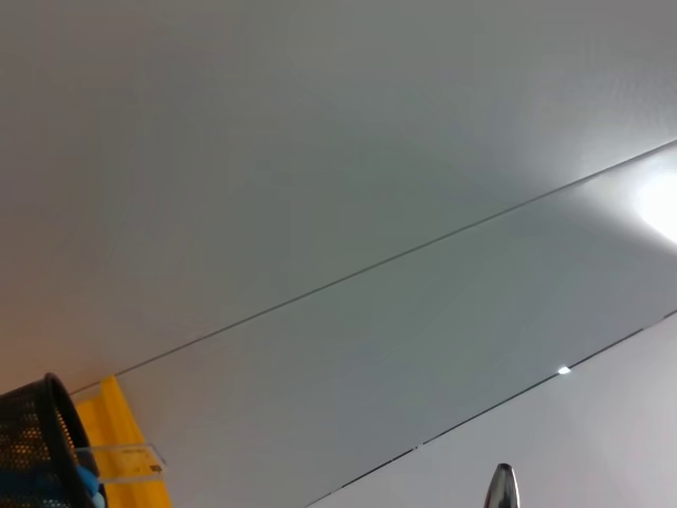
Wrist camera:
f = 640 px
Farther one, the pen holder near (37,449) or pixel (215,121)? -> Pixel (215,121).
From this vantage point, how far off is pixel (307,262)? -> 0.560 metres.
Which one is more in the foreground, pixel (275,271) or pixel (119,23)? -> Pixel (119,23).
